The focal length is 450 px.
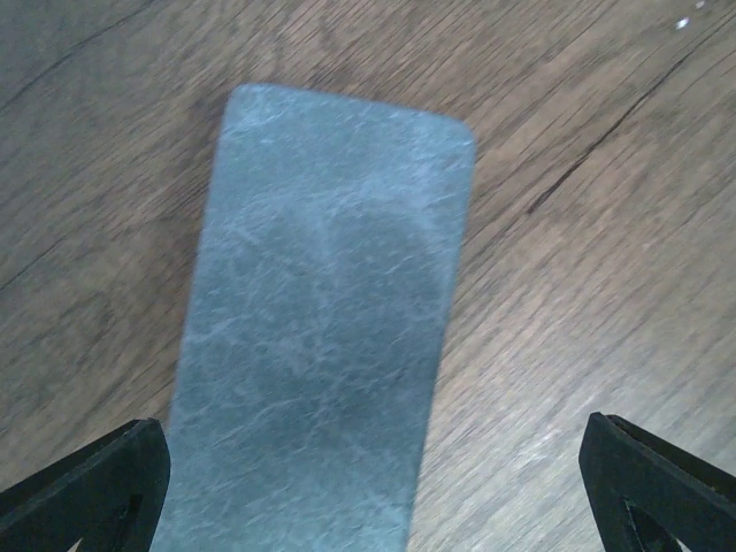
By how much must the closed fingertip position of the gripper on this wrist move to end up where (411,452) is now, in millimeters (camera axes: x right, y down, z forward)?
(9, 9, 19)

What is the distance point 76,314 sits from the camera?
0.145m

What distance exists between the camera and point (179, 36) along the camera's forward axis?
14.5 cm

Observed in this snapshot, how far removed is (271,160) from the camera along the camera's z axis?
0.112m

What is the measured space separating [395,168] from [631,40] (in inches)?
4.04

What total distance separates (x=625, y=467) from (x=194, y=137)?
0.146 metres

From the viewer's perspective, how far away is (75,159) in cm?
14.5

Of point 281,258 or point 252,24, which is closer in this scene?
point 281,258

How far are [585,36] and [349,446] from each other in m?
0.149

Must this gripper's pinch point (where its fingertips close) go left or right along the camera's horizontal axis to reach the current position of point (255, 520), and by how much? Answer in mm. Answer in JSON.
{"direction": "left", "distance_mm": 30}

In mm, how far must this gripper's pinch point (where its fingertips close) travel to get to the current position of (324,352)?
27

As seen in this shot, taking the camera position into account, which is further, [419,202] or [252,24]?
[252,24]

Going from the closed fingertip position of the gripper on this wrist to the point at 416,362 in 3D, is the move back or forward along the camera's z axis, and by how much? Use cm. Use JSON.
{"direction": "forward", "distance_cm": 1.8}

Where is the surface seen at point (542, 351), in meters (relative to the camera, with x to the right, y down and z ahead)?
(0.056, 0.024, 0.149)

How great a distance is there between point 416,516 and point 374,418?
58 millimetres

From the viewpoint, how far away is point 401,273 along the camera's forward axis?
0.371ft

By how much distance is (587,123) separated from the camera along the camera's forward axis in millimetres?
149

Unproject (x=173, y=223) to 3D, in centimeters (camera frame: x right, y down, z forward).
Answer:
(-6.5, -1.8, 14.6)

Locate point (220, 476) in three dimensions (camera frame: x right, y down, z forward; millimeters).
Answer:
(-38, 49, 113)

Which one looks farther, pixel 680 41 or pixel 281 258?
pixel 680 41

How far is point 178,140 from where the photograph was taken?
5.73 inches

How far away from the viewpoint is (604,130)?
0.149 meters

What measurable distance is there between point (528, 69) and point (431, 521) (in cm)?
15.3

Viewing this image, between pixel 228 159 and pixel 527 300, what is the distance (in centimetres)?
10.2

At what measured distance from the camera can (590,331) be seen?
5.89 inches
